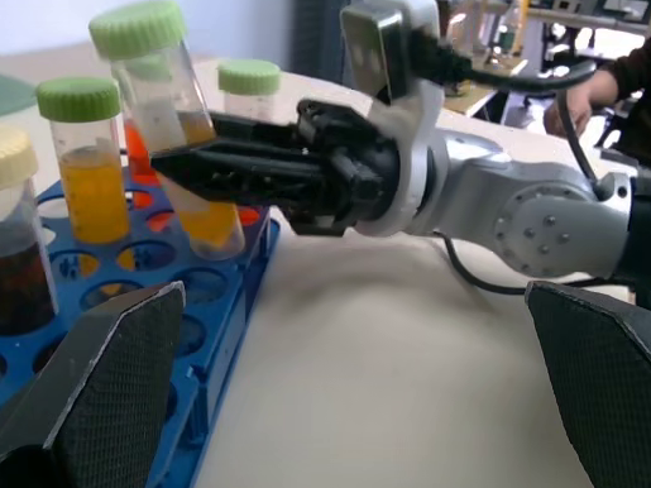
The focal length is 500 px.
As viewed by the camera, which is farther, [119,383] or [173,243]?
[173,243]

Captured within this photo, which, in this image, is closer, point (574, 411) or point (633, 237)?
point (574, 411)

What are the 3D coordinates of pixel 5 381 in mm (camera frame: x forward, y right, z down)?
(169, -111, 48)

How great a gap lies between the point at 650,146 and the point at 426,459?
3.823 ft

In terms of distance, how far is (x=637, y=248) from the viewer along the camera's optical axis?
260mm

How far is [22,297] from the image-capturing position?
0.183 metres

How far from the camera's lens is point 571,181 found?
0.853 ft

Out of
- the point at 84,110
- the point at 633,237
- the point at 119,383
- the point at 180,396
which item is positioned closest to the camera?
the point at 119,383

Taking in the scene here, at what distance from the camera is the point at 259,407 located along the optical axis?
22.9 centimetres

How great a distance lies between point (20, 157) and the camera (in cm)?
16.2

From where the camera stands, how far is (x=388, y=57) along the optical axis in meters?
0.217

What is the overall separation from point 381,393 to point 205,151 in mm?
141

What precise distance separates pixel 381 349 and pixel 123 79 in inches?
7.13

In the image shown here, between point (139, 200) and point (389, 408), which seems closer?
point (389, 408)

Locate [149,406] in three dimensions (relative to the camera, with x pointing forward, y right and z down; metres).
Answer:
(0.081, -0.029, 0.027)

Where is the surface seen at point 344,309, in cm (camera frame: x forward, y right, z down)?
(29.7, 1.1, 3.9)

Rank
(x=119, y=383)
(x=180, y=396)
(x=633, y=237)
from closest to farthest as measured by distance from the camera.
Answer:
(x=119, y=383), (x=180, y=396), (x=633, y=237)

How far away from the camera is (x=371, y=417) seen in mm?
232

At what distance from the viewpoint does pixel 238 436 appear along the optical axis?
0.215 meters

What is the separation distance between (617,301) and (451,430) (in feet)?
0.550

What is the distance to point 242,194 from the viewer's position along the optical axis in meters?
0.223

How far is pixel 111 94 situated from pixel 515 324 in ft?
0.825

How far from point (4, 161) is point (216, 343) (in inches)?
3.92
